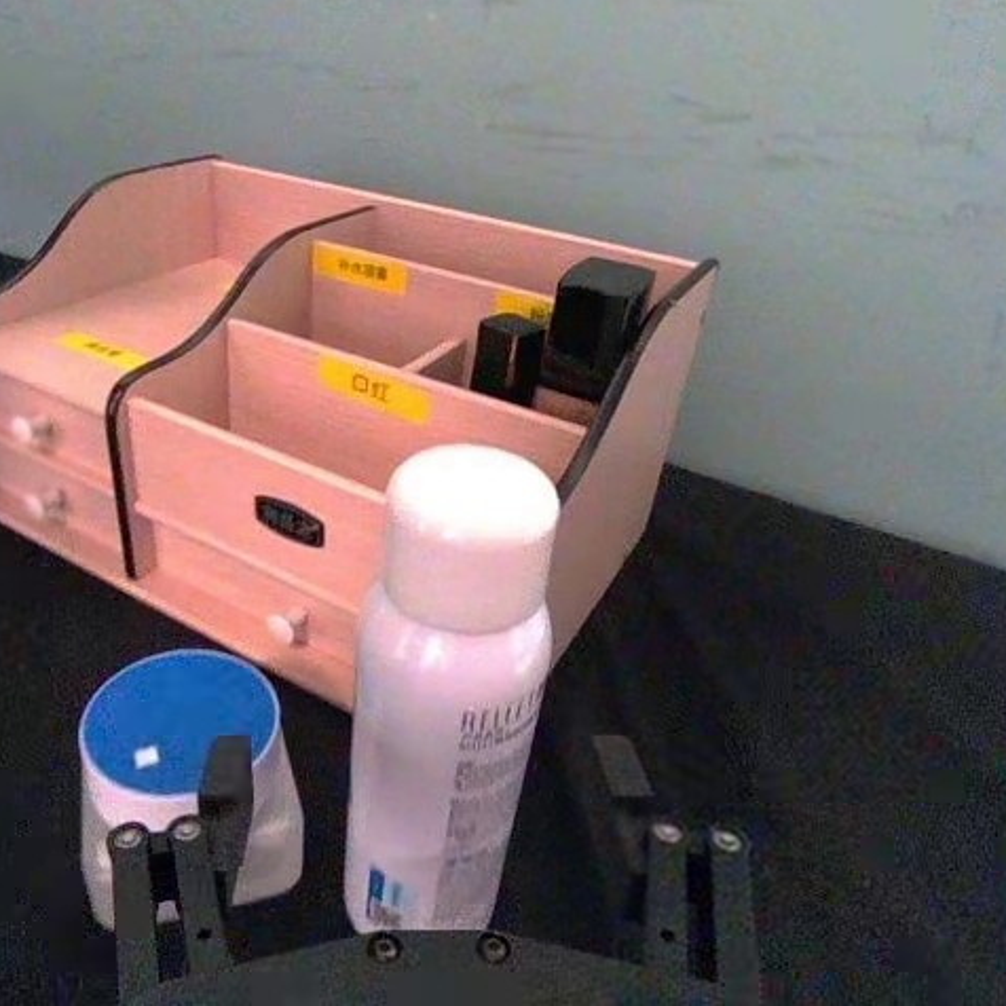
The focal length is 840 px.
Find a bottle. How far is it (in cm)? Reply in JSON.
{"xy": [453, 690], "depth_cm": 17.3}
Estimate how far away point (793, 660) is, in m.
0.34
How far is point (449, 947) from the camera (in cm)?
10.4
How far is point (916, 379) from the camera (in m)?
0.40
